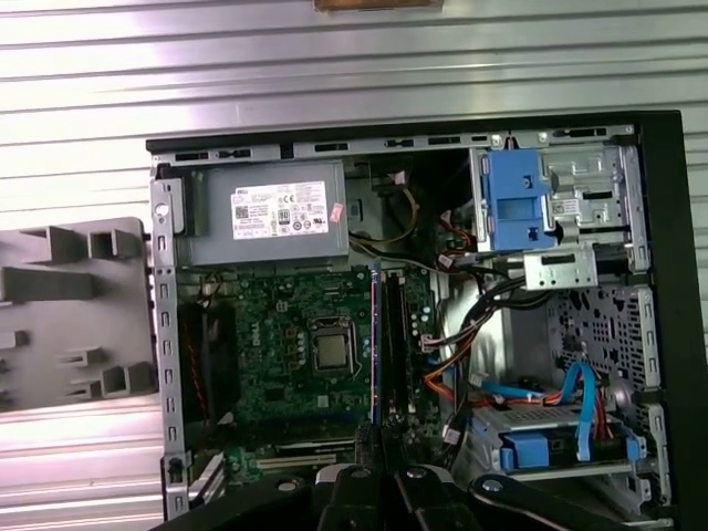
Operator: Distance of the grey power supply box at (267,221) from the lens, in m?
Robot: 0.359
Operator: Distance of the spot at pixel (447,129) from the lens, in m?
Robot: 0.354
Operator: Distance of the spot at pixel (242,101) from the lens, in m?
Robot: 0.523
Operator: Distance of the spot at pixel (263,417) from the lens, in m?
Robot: 0.491
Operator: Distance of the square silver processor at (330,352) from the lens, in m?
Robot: 0.491
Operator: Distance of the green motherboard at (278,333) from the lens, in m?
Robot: 0.495
